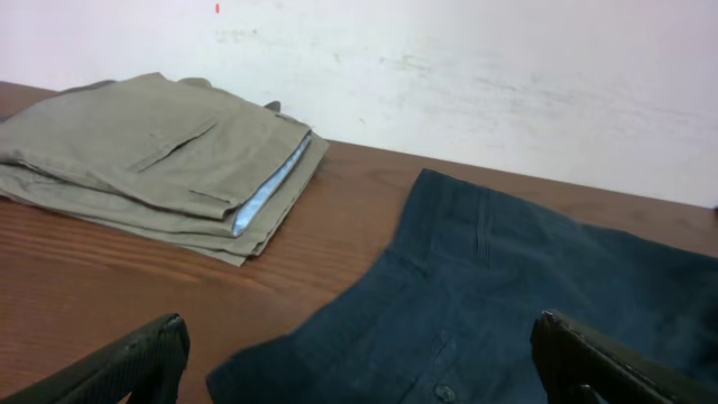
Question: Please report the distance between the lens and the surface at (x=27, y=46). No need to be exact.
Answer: I'd say 21 inches.

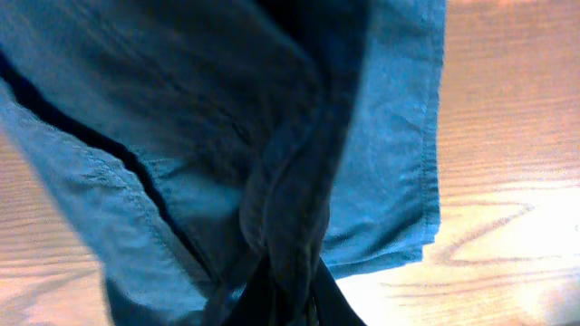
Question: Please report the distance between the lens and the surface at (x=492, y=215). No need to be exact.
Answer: I'd say 11 inches.

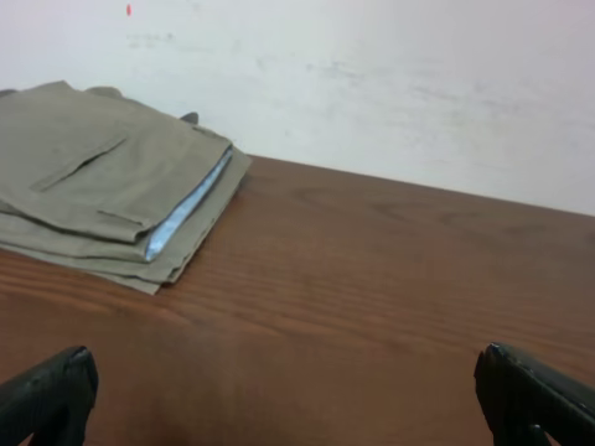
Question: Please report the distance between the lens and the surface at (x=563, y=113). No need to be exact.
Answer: I'd say 23 inches.

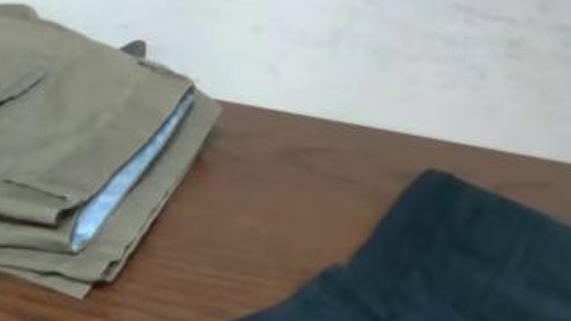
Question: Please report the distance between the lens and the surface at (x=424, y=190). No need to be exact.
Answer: I'd say 19 inches.

